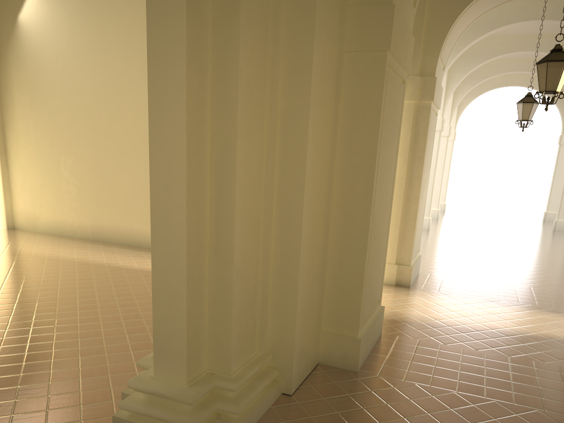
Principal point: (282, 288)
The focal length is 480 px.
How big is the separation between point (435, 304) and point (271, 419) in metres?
5.07

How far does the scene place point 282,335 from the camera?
5058 mm

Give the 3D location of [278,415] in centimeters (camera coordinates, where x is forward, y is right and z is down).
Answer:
(480, -3, 126)

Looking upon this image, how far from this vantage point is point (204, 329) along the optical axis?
4.42m

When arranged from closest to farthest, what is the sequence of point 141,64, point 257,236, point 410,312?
point 257,236
point 410,312
point 141,64

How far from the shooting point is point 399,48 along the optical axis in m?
5.30

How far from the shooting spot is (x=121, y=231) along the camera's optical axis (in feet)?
40.8

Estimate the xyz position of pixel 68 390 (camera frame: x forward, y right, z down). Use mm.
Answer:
(5052, -2241, 1066)

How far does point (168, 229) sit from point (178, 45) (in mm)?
1379

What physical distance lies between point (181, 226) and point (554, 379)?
491 centimetres

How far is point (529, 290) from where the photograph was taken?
10140 mm

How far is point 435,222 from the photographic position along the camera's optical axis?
67.0 feet

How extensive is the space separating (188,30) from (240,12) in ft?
1.47

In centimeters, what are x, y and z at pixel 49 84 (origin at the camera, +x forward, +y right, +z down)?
(1223, -590, -517)

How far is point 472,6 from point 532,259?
7397 mm

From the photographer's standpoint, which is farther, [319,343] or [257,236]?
[319,343]

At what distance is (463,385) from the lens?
18.5 feet

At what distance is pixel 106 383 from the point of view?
525 cm

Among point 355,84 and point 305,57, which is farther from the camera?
point 355,84

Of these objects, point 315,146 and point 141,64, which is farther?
point 141,64

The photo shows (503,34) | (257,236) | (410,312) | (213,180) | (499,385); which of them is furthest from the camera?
(503,34)

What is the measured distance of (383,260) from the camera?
21.9ft

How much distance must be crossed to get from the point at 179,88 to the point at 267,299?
85.6 inches
